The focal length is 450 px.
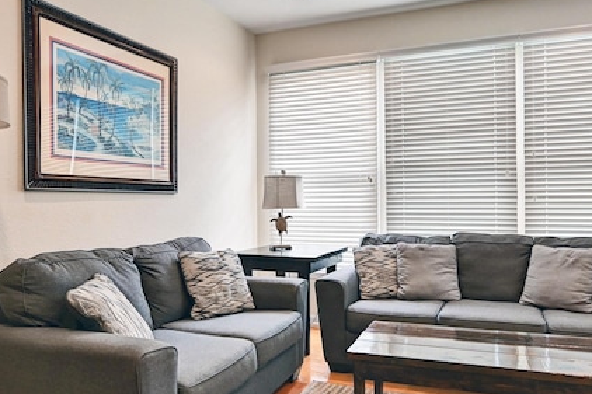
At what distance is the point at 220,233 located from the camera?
152 inches

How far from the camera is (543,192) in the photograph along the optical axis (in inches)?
136

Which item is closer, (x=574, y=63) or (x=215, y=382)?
(x=215, y=382)

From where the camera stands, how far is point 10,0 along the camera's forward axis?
2.25 meters

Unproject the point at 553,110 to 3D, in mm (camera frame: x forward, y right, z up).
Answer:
(3430, 1994, 673)

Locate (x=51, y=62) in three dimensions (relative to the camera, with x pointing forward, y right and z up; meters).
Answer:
(2.43, -1.28, 0.71)

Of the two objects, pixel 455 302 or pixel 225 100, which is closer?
pixel 455 302

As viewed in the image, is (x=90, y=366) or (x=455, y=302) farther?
(x=455, y=302)

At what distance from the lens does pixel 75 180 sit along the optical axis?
255 centimetres

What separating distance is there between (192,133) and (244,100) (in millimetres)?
875

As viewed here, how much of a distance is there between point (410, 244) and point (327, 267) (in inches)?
26.8

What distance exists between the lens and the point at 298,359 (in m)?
2.82

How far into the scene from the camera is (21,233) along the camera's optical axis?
90.3 inches

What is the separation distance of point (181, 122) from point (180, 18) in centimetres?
77

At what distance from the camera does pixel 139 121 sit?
3011 mm

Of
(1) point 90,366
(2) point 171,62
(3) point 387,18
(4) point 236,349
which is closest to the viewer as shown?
(1) point 90,366

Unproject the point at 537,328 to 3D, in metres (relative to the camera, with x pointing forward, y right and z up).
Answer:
(2.48, 1.36, -0.74)

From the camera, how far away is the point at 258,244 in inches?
175

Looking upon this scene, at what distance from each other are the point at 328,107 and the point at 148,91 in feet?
5.55

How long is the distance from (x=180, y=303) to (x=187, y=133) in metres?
1.38

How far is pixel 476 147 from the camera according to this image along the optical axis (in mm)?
3665

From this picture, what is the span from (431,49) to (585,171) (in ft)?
5.05

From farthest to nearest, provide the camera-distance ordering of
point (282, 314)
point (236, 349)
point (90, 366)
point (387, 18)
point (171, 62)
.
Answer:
point (387, 18), point (171, 62), point (282, 314), point (236, 349), point (90, 366)
